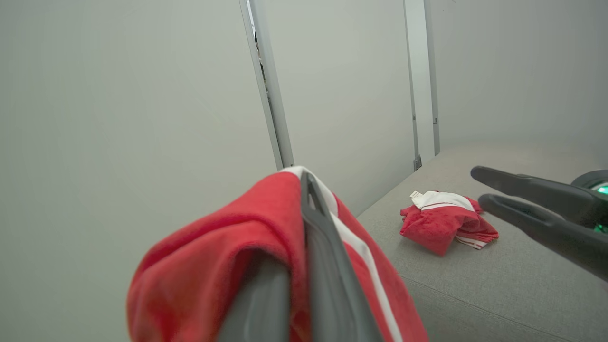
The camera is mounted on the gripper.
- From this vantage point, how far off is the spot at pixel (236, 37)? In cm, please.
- 62.6 centimetres
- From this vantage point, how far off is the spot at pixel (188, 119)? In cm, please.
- 56.0 centimetres
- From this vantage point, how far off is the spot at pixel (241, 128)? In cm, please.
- 66.2 centimetres
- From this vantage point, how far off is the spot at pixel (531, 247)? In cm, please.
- 41.1 centimetres
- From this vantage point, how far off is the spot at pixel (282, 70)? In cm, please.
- 73.6 centimetres
